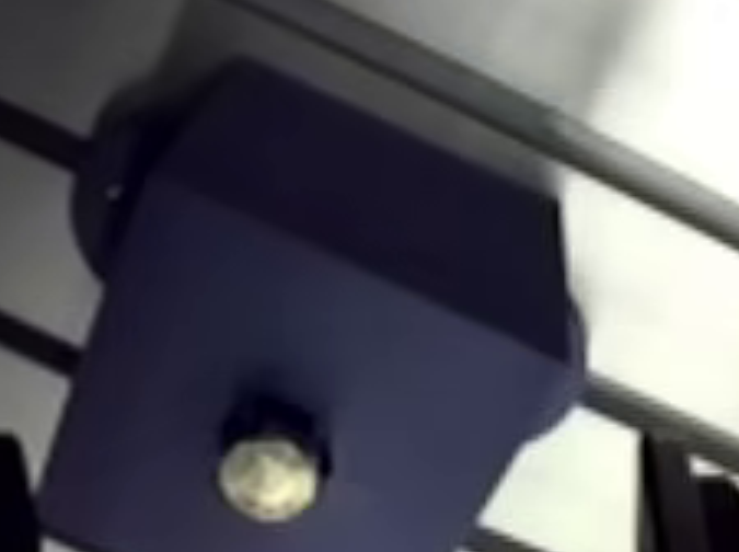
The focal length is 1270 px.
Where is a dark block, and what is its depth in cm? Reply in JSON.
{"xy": [339, 267], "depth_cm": 19.7}
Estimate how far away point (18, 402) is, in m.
0.288
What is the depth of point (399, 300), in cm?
20.0
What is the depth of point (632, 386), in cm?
28.6
